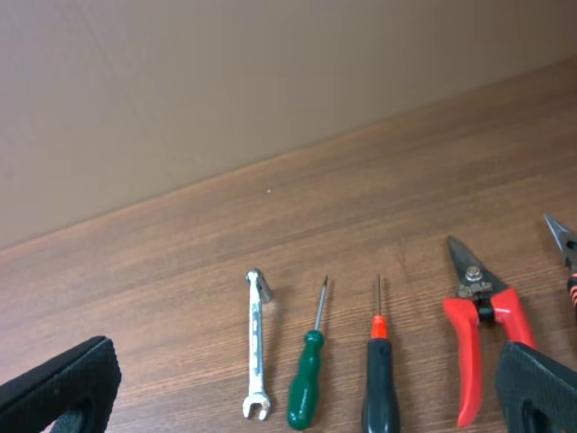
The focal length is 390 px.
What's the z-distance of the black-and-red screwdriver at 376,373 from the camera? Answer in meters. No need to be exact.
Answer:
approx. 0.25 meters
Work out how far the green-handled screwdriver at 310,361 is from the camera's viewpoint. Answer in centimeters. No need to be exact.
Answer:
approx. 28 centimeters
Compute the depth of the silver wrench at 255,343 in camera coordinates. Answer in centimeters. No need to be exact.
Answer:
approx. 31 centimeters
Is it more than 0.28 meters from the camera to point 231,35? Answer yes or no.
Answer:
yes
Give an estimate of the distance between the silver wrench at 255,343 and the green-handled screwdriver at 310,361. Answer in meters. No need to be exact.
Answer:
approx. 0.05 meters
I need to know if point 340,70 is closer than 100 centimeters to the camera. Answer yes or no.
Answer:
yes
